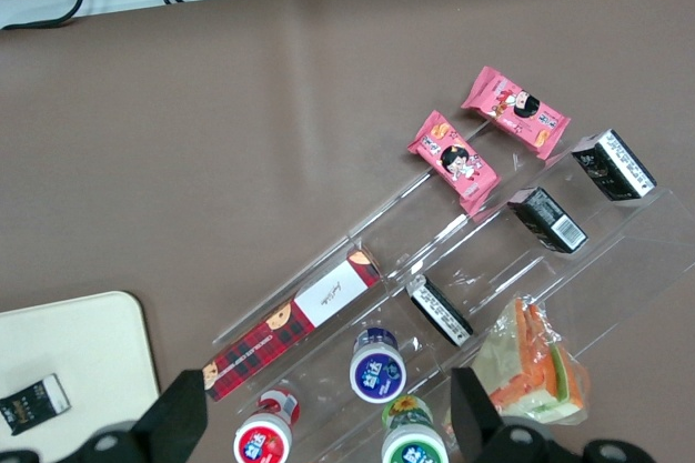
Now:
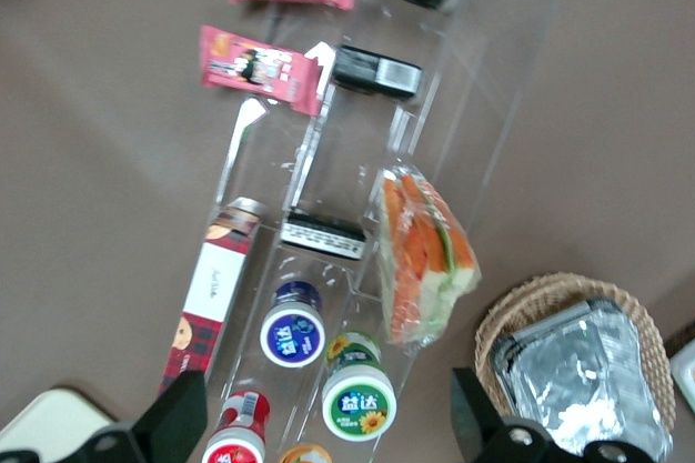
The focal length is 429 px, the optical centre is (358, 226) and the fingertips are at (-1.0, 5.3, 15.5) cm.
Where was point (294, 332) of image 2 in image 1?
[382, 371]
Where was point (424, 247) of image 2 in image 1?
[543, 370]
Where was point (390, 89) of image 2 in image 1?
[557, 238]
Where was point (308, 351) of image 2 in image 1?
[382, 393]
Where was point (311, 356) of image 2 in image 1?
[381, 399]
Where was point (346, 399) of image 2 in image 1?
[412, 450]
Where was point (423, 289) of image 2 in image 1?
[523, 399]
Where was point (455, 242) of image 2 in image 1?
[569, 381]
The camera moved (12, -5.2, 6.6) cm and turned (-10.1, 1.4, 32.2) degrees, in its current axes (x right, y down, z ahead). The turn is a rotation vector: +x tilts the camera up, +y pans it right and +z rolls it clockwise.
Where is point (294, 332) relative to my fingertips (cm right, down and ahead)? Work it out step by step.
Match in image 1: (382, 371)
Lens distortion: small
Corrected for the turn = (382, 371) rotated by (10.1, -1.4, -32.2) degrees = (422, 264)
Disparity in x = 422 - 294 = 128 px
Pixels from centre = 422 - 358 = 64 px
Depth = (focal length × move right - pixels from centre × move ahead) / disparity = (429 × 12 - 64 × 6.6) / 128 = (5148 - 422.4) / 128 = 4725.6 / 128 = 36.9 cm
Right of the camera = (x - centre x) × depth / focal length = (294 - 358) × 36.9 / 429 = -5.5 cm
Down from the camera = (y - centre y) × depth / focal length = (332 - 226) × 36.9 / 429 = 9.1 cm
Offset = (right, down, depth) - fingertips = (-5.5, 9.1, 36.9) - (-1.0, 5.3, 15.5) = (-4.5, 3.8, 21.4) cm
Is that point where the fingertips would close? no
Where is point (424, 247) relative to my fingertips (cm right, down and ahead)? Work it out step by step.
Match in image 1: (543, 370)
Lens distortion: small
Corrected for the turn = (543, 370) rotated by (10.1, -1.4, -32.2) degrees = (554, 180)
Disparity in x = 554 - 424 = 130 px
Pixels from centre = 554 - 358 = 196 px
Depth = (focal length × move right - pixels from centre × move ahead) / disparity = (429 × 12 - 196 × 6.6) / 130 = (5148 - 1293.6) / 130 = 3854.4 / 130 = 29.6 cm
Right of the camera = (x - centre x) × depth / focal length = (424 - 358) × 29.6 / 429 = 4.6 cm
Down from the camera = (y - centre y) × depth / focal length = (247 - 226) × 29.6 / 429 = 1.4 cm
Offset = (right, down, depth) - fingertips = (4.6, 1.4, 29.6) - (-1.0, 5.3, 15.5) = (5.6, -3.9, 14.1) cm
Is that point where the fingertips would close? no
